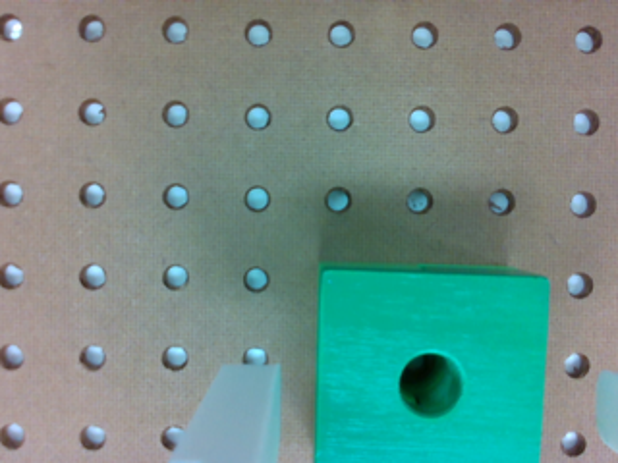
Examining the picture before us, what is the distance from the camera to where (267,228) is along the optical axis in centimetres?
18.4

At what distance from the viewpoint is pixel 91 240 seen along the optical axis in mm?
183

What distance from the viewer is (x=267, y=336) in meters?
0.186

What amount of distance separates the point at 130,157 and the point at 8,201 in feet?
0.131

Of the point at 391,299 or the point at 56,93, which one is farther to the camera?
the point at 56,93

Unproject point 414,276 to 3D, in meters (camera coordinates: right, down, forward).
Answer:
(0.027, 0.012, 0.154)

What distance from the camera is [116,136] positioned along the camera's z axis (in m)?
0.182

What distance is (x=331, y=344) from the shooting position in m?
0.154

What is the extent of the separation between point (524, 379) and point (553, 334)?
0.124ft

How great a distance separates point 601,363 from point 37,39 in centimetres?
20.0

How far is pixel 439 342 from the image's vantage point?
15.5cm

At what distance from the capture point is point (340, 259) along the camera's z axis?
18.5 centimetres

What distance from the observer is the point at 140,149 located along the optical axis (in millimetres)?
182

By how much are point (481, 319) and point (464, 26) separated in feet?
0.295

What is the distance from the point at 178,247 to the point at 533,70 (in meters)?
0.122

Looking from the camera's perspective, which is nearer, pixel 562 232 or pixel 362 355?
pixel 362 355

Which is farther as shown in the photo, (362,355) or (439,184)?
(439,184)

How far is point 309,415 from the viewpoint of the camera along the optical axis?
0.614 ft

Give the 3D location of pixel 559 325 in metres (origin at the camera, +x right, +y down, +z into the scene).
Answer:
(0.078, 0.030, 0.187)

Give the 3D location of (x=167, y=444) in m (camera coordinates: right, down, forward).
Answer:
(-0.045, 0.067, 0.187)
